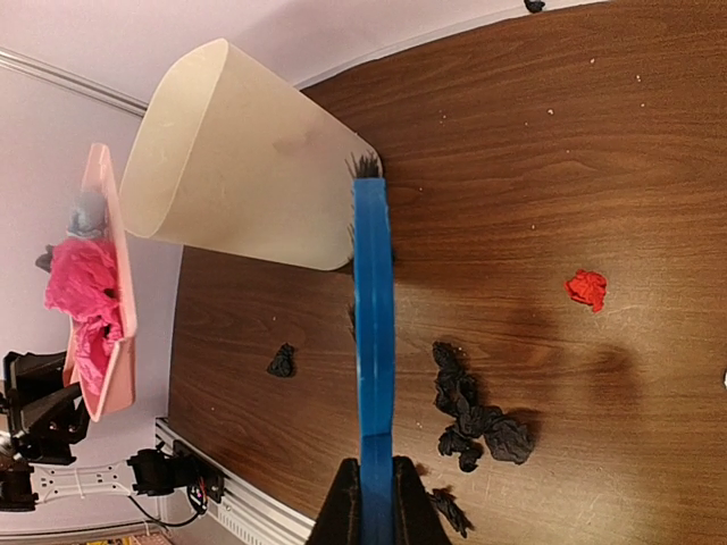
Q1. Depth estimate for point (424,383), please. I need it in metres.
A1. 0.415 metres.

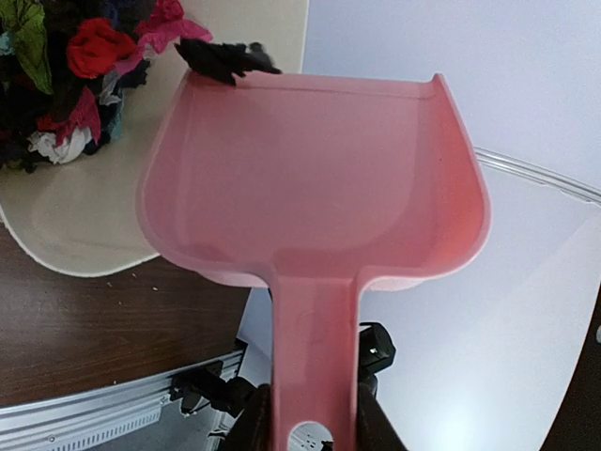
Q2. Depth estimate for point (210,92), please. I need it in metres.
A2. 0.158 metres.

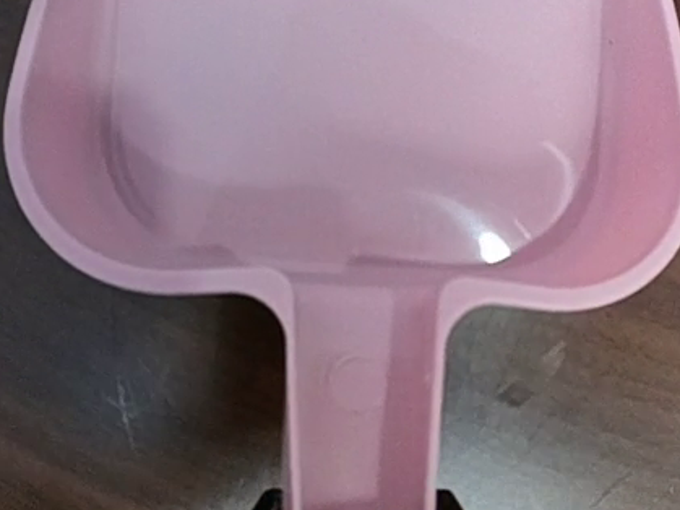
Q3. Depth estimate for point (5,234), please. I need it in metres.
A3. 0.115 metres.

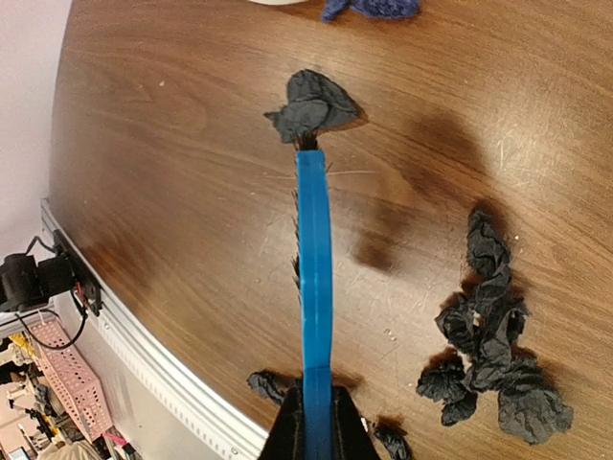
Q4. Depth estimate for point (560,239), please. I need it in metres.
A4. 0.138 metres.

